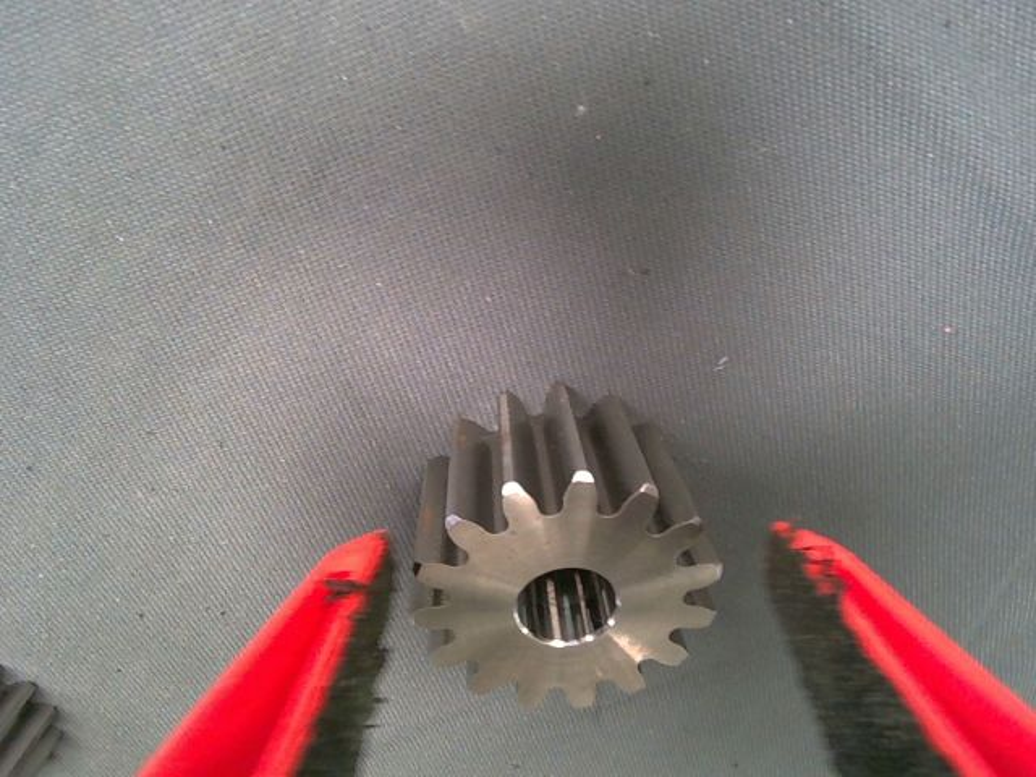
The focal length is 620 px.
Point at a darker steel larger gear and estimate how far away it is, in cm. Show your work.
Position in the image: (565, 549)
Opposite edges: (415, 615), (687, 487)
Apparent span = sqrt((687 - 415)^2 + (615 - 487)^2) = 301 px
True span: about 4.4 cm
Depth = focal length * true span / apparent span = 620 * 4.4 / 301 = 9.1 cm
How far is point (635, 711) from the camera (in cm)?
15.2
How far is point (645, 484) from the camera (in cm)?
8.4
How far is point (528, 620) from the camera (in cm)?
9.4
